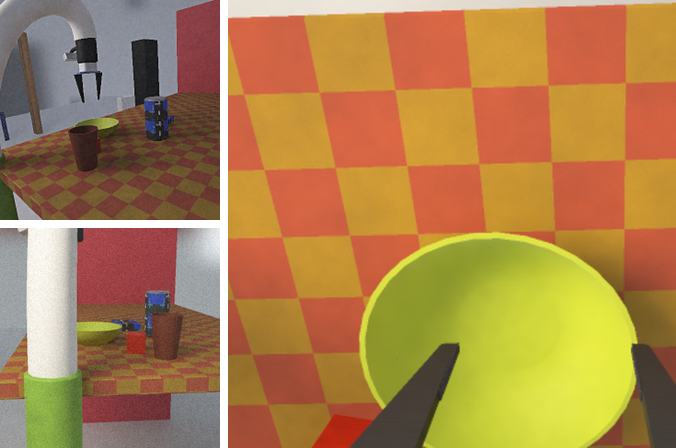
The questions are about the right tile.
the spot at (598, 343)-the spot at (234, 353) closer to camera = The spot at (598, 343)
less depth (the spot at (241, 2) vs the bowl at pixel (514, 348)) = The bowl at pixel (514, 348)
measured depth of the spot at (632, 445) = 0.31 m
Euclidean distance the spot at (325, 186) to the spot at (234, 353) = 0.14 m
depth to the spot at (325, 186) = 0.30 m
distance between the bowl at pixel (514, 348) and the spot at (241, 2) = 0.91 m
